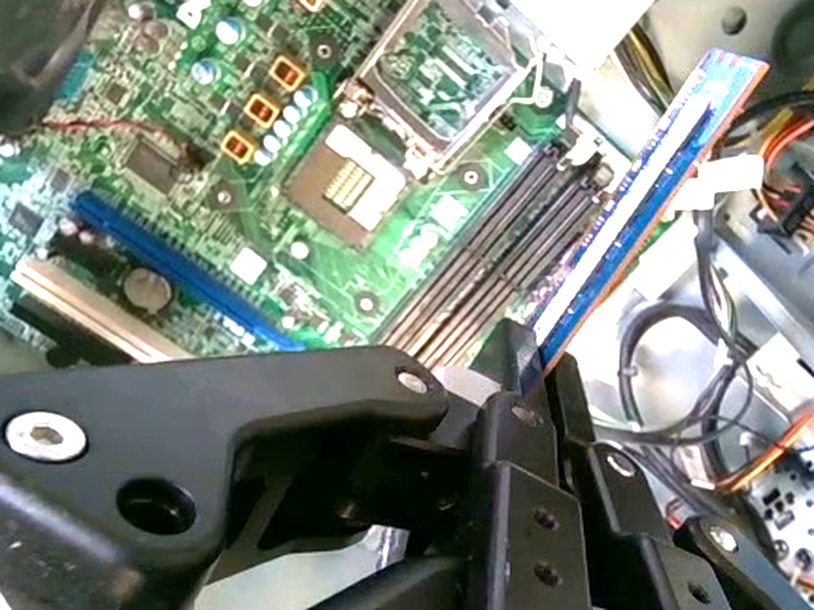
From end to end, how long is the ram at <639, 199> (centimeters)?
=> 6.6 centimetres
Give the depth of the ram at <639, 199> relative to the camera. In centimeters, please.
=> 14.7 centimetres
